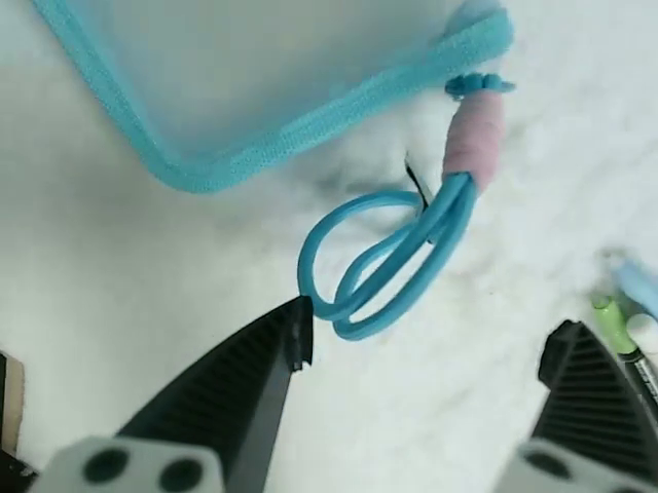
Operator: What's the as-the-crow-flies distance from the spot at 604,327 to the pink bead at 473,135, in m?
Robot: 0.130
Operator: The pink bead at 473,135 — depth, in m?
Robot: 0.123
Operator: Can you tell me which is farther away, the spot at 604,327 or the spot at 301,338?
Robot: spot at 604,327
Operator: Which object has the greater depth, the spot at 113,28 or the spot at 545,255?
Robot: spot at 545,255
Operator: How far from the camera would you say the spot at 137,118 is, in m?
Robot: 0.166
